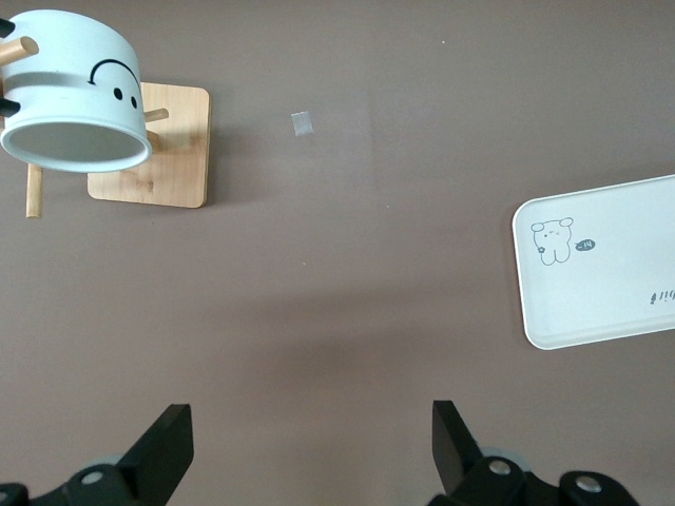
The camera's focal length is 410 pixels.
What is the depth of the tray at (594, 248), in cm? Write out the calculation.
Actual size ~ 21.7 cm
Opposite edges: (589, 189), (613, 337)
Size in the image = sqrt((613 - 589)**2 + (337 - 189)**2) = 150 px
Distance = focal length * actual size / size in the image = 410 * 21.7 / 150 = 59.3 cm
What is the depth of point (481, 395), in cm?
60.1
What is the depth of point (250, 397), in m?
0.603
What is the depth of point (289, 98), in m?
0.550
